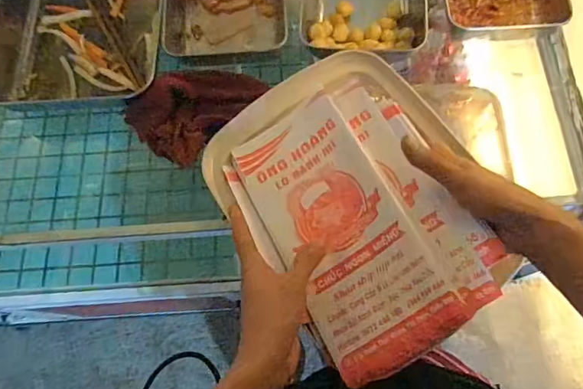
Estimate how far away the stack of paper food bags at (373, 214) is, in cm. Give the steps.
Edges: (292, 110), (444, 340)
True size: about 25.7 cm
Size in the image = sqrt((444 - 292)^2 + (340 - 110)^2) = 276 px
Focal length: about 470 px
Distance from the camera = focal length * true size / size in the image = 470 * 25.7 / 276 = 43.8 cm
